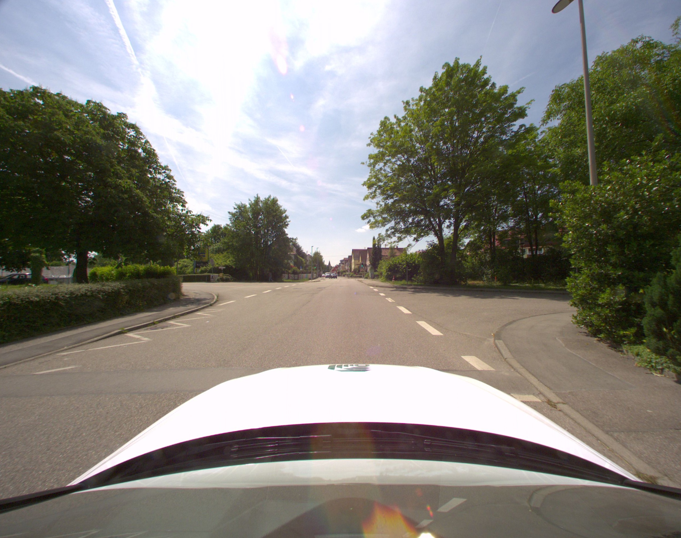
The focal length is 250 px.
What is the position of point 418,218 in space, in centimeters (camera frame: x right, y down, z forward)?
(623, -414, 2177)

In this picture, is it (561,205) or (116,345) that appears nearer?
(561,205)

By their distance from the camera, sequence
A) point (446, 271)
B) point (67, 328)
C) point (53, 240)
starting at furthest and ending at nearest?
point (446, 271), point (53, 240), point (67, 328)

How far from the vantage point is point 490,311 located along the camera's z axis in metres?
8.90

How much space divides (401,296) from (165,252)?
1218cm

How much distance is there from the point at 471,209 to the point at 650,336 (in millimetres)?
15354

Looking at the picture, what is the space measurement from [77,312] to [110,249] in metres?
5.91

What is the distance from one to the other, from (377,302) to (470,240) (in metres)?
19.8

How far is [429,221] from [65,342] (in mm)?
22406

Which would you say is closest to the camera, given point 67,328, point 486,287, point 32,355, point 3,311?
point 32,355

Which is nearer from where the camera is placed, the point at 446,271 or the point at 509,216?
the point at 446,271

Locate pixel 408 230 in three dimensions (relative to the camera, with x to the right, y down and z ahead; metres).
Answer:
(5.98, -3.43, 23.88)

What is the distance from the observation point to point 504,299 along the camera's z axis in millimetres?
12033

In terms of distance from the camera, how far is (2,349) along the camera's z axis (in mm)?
5229

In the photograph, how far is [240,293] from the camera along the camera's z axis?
59.6 ft

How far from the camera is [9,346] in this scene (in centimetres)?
539

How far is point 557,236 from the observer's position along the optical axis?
16.9ft

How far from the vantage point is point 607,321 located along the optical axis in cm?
446

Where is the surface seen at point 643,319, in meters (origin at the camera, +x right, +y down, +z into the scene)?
(4.31, 0.75, 3.68)

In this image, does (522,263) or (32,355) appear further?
(522,263)

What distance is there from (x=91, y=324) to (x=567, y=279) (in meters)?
11.9

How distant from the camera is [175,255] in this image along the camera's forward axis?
14597mm

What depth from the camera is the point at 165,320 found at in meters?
8.19
